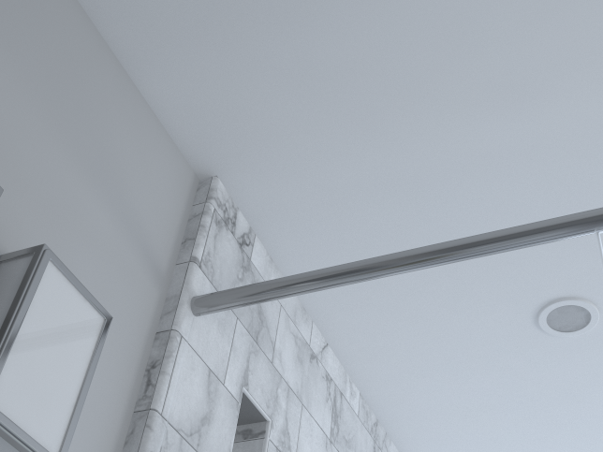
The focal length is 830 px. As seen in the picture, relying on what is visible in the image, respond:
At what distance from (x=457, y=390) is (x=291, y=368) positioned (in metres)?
1.17

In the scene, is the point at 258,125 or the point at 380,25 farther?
the point at 258,125

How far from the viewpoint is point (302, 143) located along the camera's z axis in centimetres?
164

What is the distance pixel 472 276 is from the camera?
5.80 meters

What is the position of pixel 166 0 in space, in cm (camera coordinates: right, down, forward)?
(-23, -39, 145)

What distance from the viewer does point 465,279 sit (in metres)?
5.81

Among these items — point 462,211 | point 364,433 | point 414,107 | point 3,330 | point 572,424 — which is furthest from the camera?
point 364,433

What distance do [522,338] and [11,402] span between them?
4972 millimetres

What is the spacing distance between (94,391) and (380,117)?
722 mm

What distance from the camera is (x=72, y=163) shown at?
1350mm

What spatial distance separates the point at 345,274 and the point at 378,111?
1.15 feet

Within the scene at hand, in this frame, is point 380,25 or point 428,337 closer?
point 380,25

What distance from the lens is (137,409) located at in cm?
135

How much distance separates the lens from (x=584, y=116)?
5.00 ft

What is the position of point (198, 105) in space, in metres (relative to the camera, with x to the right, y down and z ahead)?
(-0.20, -0.23, 1.60)

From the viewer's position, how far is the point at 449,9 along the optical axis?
140cm

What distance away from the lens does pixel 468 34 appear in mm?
1430

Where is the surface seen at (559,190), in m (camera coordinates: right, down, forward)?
(0.52, -0.07, 1.65)

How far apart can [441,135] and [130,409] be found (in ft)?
2.50

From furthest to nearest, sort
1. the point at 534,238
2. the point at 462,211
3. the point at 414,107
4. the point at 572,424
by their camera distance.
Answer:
the point at 572,424 > the point at 462,211 > the point at 414,107 > the point at 534,238

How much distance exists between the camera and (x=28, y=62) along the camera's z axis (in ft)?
4.29

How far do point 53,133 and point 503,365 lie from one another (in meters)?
4.75
